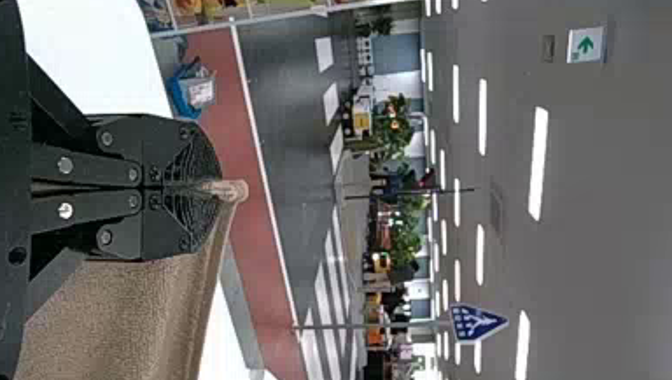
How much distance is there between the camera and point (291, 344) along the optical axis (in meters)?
3.74

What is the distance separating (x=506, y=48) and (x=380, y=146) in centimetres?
449.3

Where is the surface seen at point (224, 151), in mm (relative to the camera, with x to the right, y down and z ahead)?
(-757, -264, 2616)

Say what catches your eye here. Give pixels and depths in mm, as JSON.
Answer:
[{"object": "green exit sign", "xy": [585, 44], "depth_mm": 2624}, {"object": "blue triangular crosswalk sign", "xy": [478, 324], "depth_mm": 3373}]

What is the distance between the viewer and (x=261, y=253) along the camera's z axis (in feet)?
10.28

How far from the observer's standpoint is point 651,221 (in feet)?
7.79

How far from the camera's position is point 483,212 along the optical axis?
686.9 cm

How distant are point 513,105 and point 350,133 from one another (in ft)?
15.62

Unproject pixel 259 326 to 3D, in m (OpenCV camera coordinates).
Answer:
(-0.588, 1.060, 2.962)

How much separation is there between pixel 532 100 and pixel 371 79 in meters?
9.89

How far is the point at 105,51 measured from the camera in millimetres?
394

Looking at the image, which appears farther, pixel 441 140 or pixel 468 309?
pixel 441 140

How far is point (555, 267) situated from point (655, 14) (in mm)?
2609

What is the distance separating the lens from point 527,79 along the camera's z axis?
4.24m

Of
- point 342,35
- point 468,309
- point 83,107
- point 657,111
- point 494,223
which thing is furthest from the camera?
point 342,35

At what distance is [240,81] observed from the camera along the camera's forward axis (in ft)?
9.76

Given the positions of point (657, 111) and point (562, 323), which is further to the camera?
point (562, 323)

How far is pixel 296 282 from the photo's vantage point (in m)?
4.11
